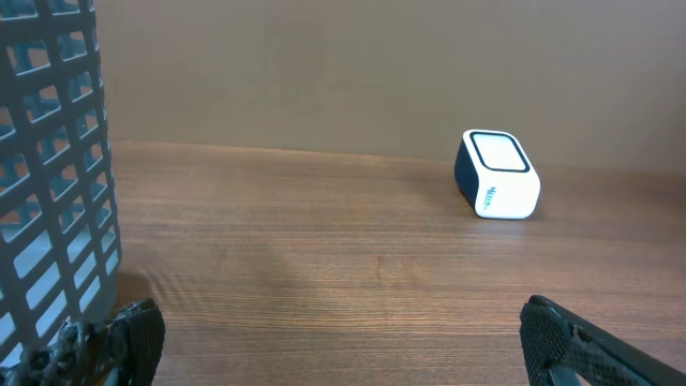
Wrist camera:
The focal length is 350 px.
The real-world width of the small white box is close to 11.3 centimetres.
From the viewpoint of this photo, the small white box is 46.2 centimetres away.
